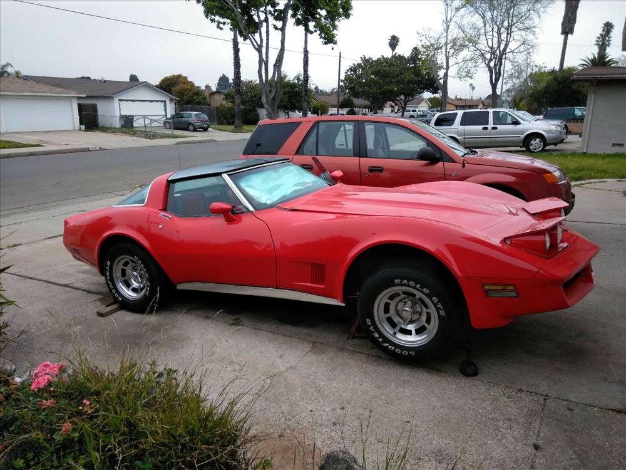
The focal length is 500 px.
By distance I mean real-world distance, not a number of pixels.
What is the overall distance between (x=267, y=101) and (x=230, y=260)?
33.5 metres

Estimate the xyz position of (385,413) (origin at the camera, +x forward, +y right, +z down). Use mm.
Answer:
(2982, 431, 1062)

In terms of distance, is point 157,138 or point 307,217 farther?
point 157,138

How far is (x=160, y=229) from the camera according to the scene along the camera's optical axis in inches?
175

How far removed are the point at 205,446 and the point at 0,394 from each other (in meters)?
1.35

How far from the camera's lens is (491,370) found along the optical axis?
3449 millimetres

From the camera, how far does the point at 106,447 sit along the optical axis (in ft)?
7.90

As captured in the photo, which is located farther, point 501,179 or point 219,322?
point 501,179

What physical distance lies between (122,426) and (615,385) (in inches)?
117

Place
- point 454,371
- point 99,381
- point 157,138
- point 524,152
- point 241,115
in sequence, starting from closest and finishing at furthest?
point 99,381, point 454,371, point 524,152, point 157,138, point 241,115

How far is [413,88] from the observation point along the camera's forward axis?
6988 cm

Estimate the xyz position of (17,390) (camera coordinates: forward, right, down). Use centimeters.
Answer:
(292, -173, 91)

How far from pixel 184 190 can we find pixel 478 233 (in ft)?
8.78

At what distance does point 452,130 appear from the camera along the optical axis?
1841 cm

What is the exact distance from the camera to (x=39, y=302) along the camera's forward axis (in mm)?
5035

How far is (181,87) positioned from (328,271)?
6209cm

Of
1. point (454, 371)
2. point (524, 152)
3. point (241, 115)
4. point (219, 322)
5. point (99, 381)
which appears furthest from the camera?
point (241, 115)

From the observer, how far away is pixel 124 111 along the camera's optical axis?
44.3 m

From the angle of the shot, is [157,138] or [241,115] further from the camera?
[241,115]

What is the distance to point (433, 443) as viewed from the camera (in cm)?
270

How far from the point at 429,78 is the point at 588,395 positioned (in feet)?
232

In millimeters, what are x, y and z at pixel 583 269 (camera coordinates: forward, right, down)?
(3512, 1896, 239)

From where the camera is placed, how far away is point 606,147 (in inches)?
672
